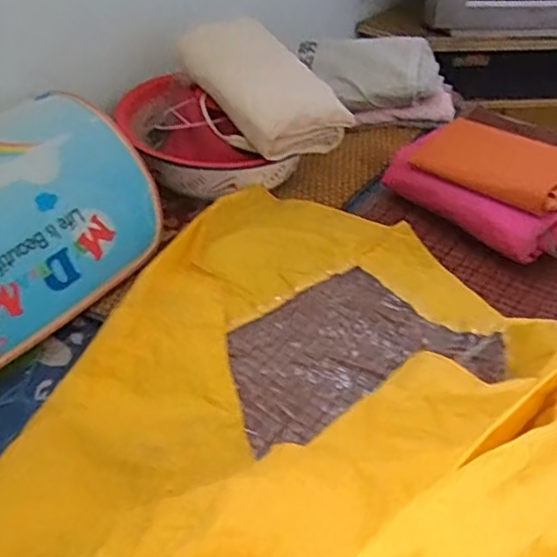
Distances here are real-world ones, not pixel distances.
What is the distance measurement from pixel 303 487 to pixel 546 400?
239 millimetres

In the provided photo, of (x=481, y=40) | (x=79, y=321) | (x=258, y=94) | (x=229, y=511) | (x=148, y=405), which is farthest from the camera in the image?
(x=481, y=40)

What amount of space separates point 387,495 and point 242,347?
0.364 m

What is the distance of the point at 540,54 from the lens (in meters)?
1.832

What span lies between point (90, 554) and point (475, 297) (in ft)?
2.155

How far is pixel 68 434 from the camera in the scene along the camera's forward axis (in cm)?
74.7

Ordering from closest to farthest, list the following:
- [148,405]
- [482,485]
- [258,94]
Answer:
1. [482,485]
2. [148,405]
3. [258,94]

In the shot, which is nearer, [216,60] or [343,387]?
[343,387]

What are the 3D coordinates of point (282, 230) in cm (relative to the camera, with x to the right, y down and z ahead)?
(0.7, -8.2, 106.2)

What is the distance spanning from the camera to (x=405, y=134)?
1.351 meters

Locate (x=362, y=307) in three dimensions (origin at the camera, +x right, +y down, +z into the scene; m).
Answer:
(0.128, 0.045, 0.944)

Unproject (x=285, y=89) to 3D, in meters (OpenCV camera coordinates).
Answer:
(0.013, -0.318, 1.039)

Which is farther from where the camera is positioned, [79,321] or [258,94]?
[258,94]

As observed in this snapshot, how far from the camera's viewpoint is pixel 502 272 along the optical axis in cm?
100.1

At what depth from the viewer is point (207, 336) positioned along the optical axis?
870mm

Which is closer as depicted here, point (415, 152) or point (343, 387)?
point (343, 387)

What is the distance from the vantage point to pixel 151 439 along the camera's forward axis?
73.8 centimetres

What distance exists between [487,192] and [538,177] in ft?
0.383

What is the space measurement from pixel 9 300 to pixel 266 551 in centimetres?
50.3

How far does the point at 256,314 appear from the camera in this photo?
934 mm

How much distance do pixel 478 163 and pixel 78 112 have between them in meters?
0.685

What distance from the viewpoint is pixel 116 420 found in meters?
0.765

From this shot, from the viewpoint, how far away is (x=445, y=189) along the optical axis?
41.37 inches
